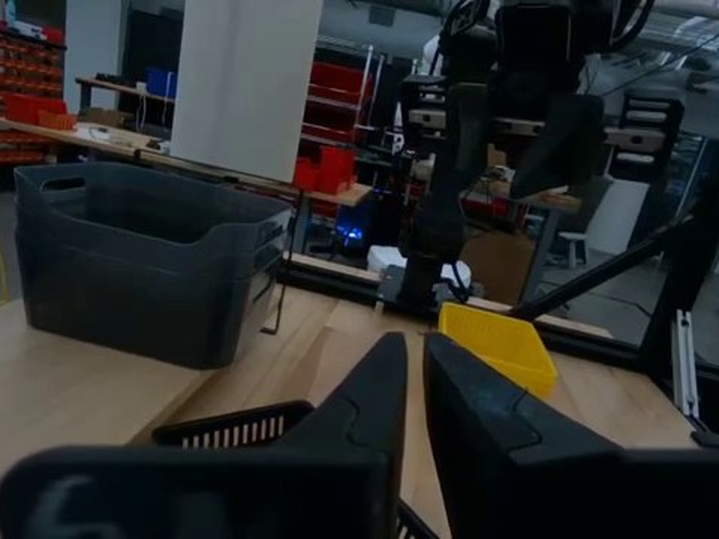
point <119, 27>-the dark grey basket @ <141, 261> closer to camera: The dark grey basket @ <141, 261>
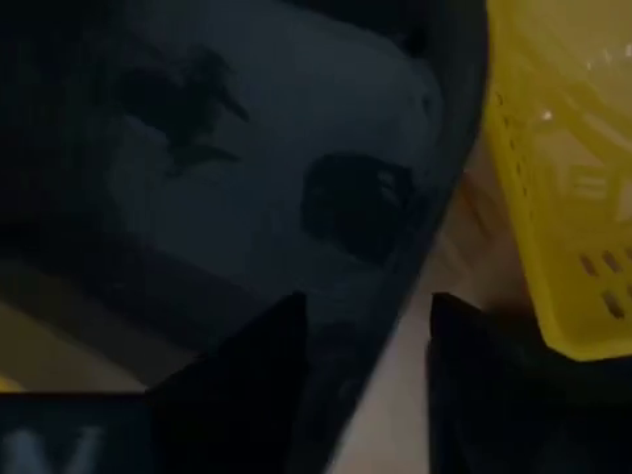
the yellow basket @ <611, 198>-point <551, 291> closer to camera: Point <551, 291>
